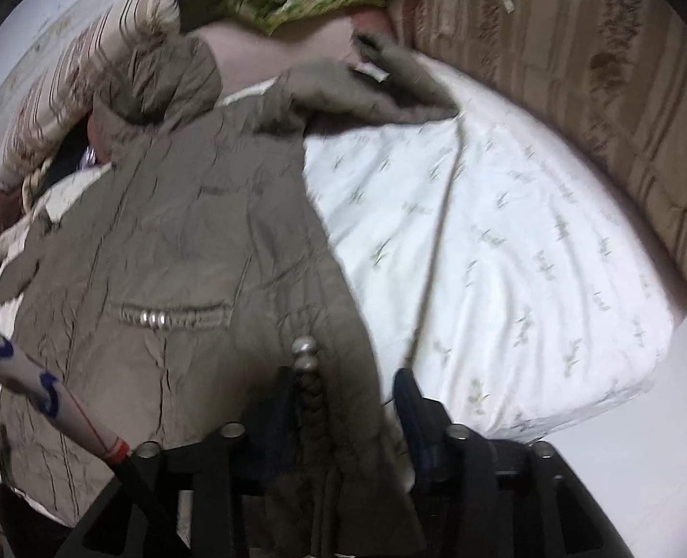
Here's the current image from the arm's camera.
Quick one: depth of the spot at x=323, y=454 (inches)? Estimated at 4.5 in.
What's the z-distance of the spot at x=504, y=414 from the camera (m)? Its depth is about 0.133 m.
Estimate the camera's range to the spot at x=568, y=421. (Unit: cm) Roughly 12.3 cm from the viewpoint.
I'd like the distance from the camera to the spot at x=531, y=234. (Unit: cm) Close to 19.6 cm.
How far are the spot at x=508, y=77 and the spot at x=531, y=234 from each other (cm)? That's roughly 33.3 cm.
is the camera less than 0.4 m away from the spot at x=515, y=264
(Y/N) Y
